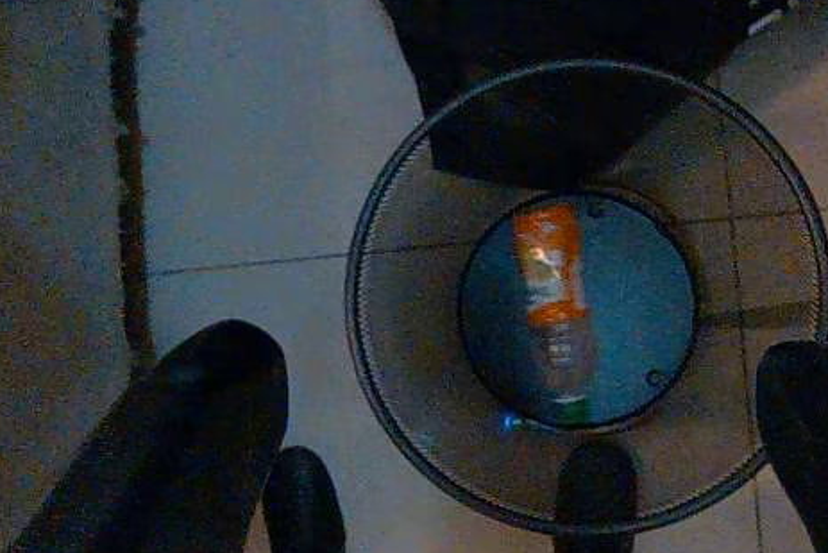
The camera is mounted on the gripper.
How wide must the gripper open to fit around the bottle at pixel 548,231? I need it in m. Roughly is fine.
About 0.05 m
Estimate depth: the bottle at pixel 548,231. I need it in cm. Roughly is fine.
About 59 cm
